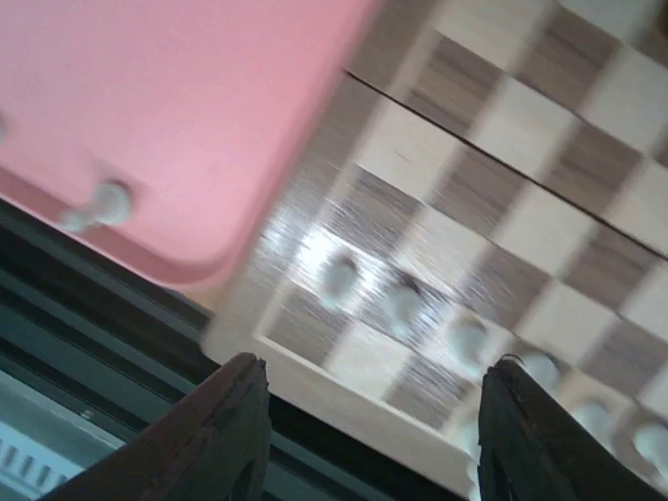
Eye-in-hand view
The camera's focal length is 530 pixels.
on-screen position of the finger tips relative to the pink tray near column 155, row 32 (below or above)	below
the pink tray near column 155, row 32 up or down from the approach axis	up
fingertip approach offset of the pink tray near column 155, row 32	0.16 m
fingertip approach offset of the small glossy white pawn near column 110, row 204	0.14 m
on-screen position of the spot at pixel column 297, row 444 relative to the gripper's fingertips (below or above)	below
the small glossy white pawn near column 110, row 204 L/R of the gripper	left
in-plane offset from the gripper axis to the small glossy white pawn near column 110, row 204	0.12 m left, 0.03 m down
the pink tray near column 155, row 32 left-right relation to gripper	left
